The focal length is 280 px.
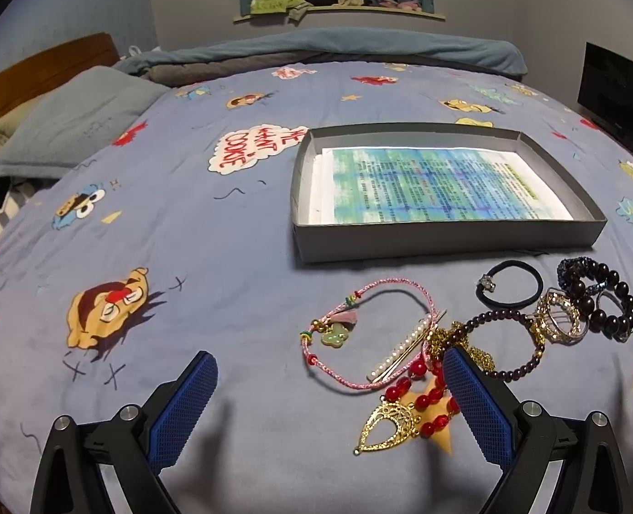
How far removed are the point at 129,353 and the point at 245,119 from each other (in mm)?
447

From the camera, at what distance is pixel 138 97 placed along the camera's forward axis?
2.359 feet

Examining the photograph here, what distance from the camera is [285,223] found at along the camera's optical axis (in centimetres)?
24.2

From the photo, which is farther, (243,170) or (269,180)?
(243,170)

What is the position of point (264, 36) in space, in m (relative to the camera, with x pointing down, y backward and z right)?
(-0.914, -0.884, -0.227)

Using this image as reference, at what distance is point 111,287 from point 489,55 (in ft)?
4.574

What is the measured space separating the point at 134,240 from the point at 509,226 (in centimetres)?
34.3

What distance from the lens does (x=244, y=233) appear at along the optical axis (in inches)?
9.41

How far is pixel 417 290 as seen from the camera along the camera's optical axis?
0.178m

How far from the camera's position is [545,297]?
0.149m

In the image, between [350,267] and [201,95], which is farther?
[201,95]

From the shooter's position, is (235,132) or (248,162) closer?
(248,162)

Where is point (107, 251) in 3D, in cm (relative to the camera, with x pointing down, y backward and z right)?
(-1.0, -24.7, -23.1)

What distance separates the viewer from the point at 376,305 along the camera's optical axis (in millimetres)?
175

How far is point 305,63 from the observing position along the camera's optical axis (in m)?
0.924

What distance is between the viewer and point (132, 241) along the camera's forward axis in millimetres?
253

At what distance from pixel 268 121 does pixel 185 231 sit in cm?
29.0

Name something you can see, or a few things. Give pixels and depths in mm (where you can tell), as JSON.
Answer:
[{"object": "grey shallow box", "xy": [445, 245], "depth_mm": 188}, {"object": "big black bead bracelet", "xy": [604, 303]}, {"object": "grey pillow", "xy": [80, 114]}, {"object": "black hair tie", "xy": [509, 288]}, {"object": "purple bead bracelet", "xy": [501, 344]}, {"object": "pink cord bracelet", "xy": [367, 332]}]
